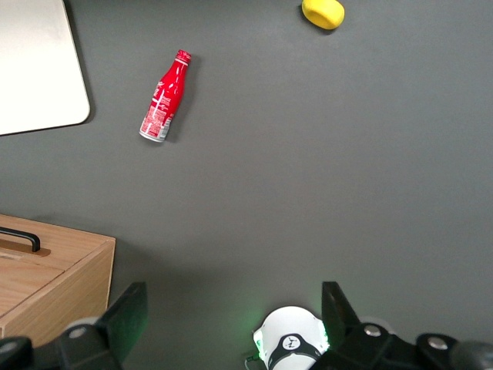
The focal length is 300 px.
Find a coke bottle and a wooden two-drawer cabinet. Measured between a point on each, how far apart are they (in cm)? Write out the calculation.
Coke bottle: at (163, 95), depth ≈ 58.9 cm
Wooden two-drawer cabinet: at (46, 278), depth ≈ 50.7 cm
Difference in the image plane ≈ 38.3 cm
Depth difference = 58.9 − 50.7 = 8.2 cm
Straight-line distance = √(difference in the image plane² + depth difference²) = √(38.3² + 8.2²) = 39.2 cm
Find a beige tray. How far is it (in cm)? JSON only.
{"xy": [35, 69], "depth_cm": 62.4}
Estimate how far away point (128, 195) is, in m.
0.678
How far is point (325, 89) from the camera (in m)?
0.628
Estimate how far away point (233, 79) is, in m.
0.625
